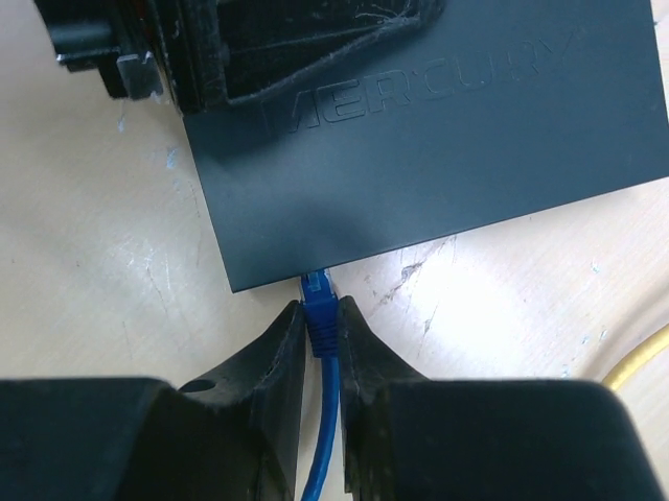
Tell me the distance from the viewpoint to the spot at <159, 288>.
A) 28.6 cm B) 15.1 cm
B)
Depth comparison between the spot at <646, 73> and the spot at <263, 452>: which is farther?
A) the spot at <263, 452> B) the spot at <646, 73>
B)
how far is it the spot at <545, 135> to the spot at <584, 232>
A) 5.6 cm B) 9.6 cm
A)
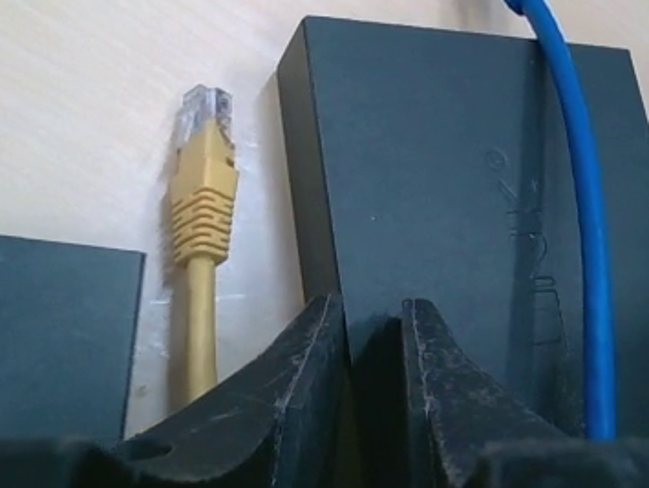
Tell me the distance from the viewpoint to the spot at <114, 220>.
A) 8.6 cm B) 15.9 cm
B)
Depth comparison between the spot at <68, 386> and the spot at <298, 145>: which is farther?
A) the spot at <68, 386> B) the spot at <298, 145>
B)
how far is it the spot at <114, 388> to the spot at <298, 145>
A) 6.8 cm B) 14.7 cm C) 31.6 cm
A)
